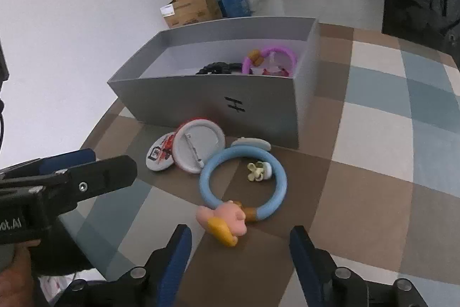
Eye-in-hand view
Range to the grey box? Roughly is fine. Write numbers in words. fifteen centimetres
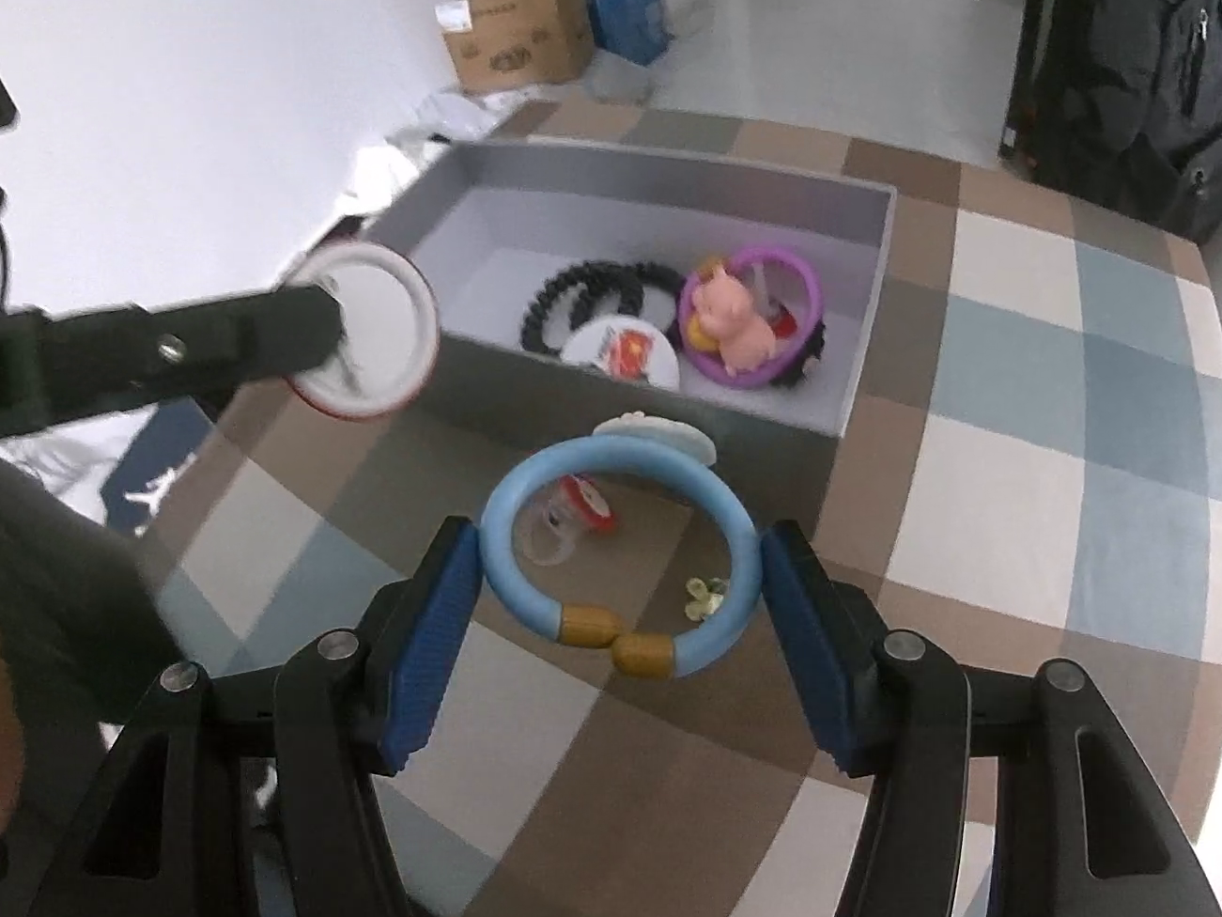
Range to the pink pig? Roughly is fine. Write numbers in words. nineteen centimetres
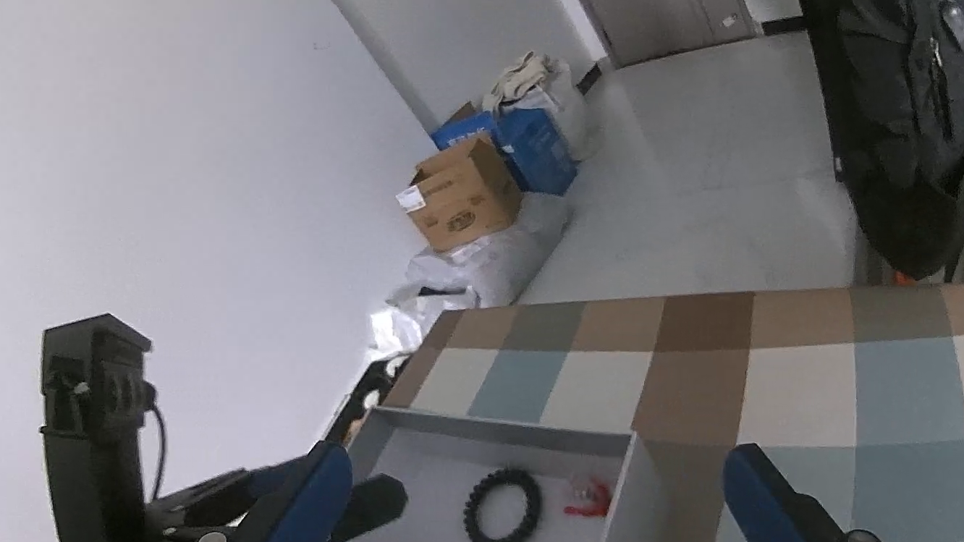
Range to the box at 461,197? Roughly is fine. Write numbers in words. one hundred twelve centimetres
